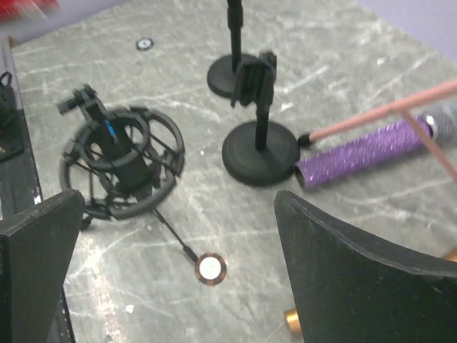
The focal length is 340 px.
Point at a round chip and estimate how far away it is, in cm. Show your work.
Location: (209, 265)
Edges: (210, 252), (210, 285)
Apparent span = 285 - 252 = 33 px
Real span ~ 4.0 cm
Depth = focal length * real span / apparent span = 340 * 4.0 / 33 = 41.2 cm
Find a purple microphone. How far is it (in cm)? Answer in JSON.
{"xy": [393, 140], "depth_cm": 45.0}
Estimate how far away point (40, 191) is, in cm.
53.4
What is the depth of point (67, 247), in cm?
13.2
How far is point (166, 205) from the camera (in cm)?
48.4
